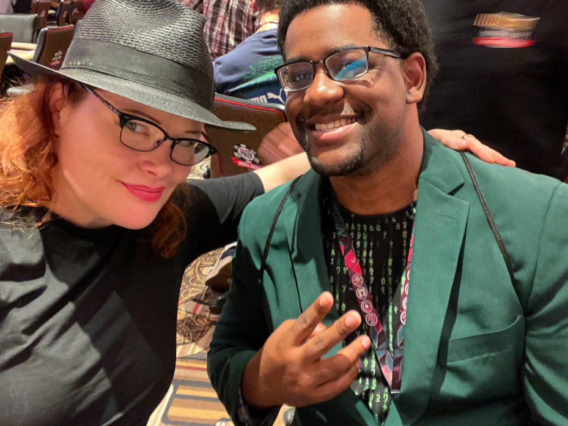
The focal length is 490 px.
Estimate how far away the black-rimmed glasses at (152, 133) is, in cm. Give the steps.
Opposite edges: (82, 85), (216, 150)
Physical span ≈ 17.6 cm
Apparent span = √((216 − 82)² + (150 − 85)²) = 149 px
Distance from the camera = focal length × physical span ÷ apparent span = 490 × 17.6 ÷ 149 = 57.9 cm
